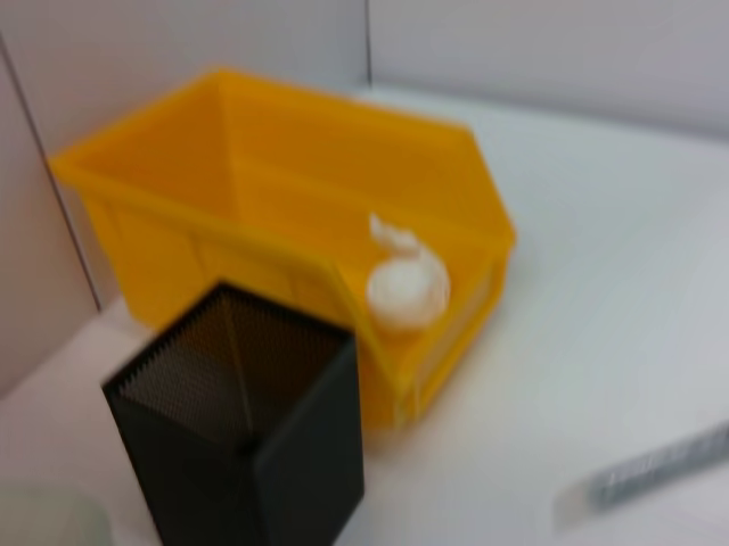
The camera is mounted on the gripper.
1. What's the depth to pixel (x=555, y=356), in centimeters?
41.7 cm
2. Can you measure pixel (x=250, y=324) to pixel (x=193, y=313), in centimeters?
2.6 cm
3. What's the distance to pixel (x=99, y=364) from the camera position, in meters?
0.432 m
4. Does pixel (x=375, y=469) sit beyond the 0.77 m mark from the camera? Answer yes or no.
No
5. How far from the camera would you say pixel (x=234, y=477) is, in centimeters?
25.0 cm
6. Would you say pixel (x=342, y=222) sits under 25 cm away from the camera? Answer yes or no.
No
